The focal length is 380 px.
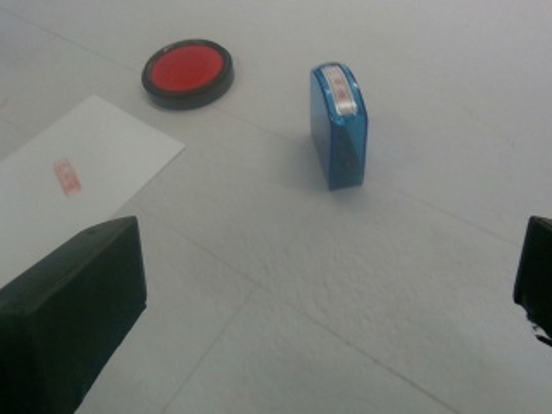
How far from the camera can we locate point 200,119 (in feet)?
0.883

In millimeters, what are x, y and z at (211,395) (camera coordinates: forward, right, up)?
(171, -29, -86)

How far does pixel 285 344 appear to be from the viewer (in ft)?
0.587

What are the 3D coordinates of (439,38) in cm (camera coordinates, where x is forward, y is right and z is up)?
(29.1, 13.0, 13.4)

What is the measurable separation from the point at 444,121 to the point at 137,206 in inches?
8.07

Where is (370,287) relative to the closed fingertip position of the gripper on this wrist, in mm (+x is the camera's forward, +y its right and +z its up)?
(77, 34, -32)

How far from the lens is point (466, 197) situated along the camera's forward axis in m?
0.210

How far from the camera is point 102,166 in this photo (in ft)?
0.839

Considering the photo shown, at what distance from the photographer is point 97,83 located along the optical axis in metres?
0.306

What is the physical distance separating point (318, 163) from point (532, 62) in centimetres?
18.1

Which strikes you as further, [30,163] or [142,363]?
[30,163]

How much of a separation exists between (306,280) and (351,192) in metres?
0.061

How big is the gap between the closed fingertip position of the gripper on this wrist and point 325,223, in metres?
0.101

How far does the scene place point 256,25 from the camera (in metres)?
0.328

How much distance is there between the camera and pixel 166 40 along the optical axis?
32.9 centimetres

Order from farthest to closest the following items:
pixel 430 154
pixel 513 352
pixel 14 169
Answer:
1. pixel 14 169
2. pixel 430 154
3. pixel 513 352

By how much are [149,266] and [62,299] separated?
154 mm

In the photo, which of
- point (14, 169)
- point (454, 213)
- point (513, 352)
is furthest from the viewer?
point (14, 169)

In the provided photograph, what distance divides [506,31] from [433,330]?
0.825 ft

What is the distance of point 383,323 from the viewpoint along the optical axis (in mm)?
178

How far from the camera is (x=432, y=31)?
0.971ft

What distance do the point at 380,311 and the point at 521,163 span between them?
0.130 meters

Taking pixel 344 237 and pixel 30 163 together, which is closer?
pixel 344 237

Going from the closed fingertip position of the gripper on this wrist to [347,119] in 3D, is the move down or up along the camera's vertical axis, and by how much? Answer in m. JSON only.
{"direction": "up", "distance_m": 0.051}

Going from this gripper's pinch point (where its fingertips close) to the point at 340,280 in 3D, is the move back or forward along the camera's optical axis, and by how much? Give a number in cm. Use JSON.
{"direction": "forward", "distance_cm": 8.1}

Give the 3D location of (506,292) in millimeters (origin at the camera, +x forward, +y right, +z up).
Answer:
(179, 114, -42)

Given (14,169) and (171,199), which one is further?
(14,169)
